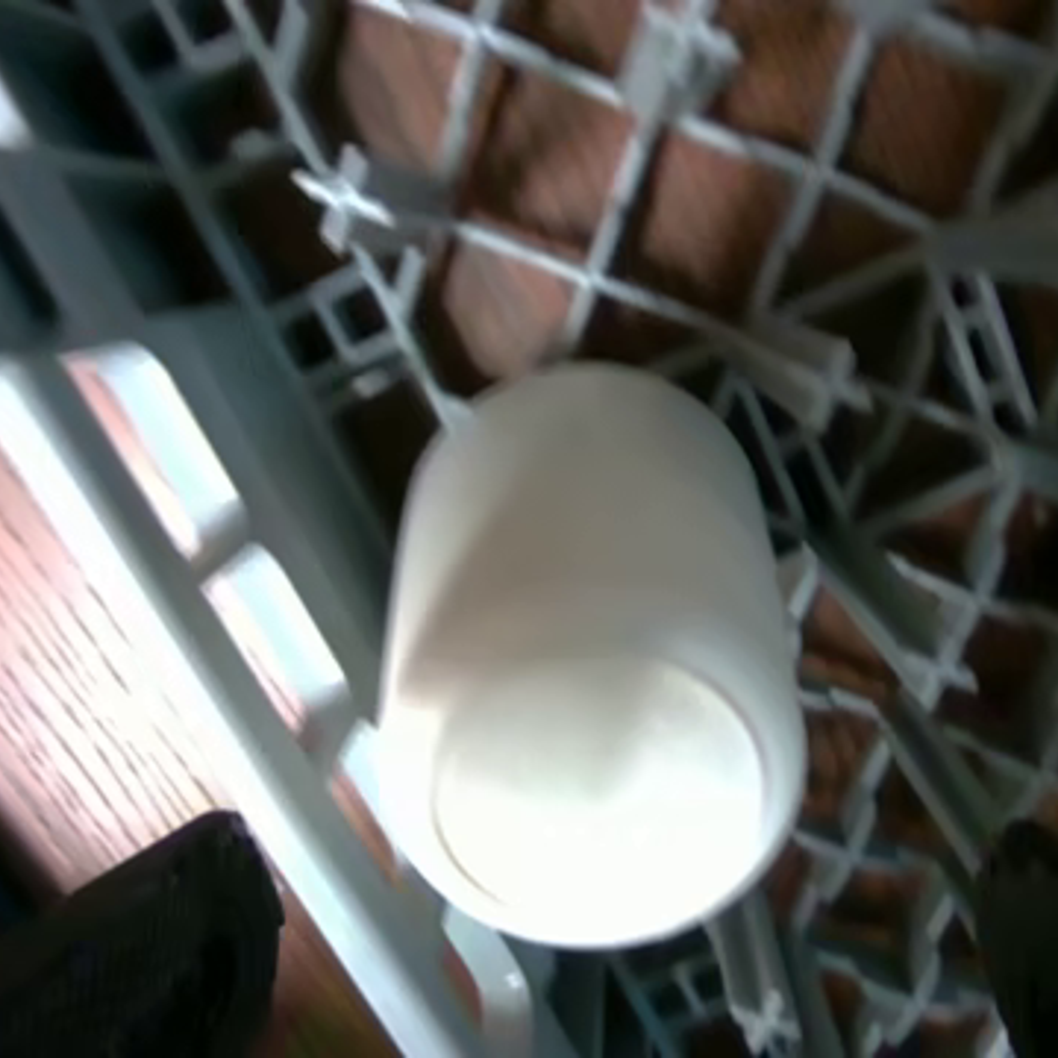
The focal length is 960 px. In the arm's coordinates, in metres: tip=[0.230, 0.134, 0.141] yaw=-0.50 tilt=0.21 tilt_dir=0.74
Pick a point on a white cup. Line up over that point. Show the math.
White cup: at (592, 724)
Going straight down, the gripper lands at: (599, 738)
Offset right in the image ~ -0.001 m
Offset up in the image ~ 0.003 m
Image right, in the arm's axes = (cos(yaw), sin(yaw)) = (cos(-0.50), sin(-0.50)) = (0.878, -0.479)
Image up, in the arm's axes = (-sin(yaw), cos(yaw)) = (0.479, 0.878)
Move = offset right * image right + offset up * image up = -0.001 * (0.878, -0.479) + 0.003 * (0.479, 0.878) = (0.001, 0.003) m
Goal = tip + move = (0.230, 0.134) + (0.001, 0.003) = (0.231, 0.137) m
Length of the move = sqrt(0.001**2 + 0.003**2) = 0.003 m
Lined up before the move (within 0.02 m)? 0.003 < 0.02, so yes
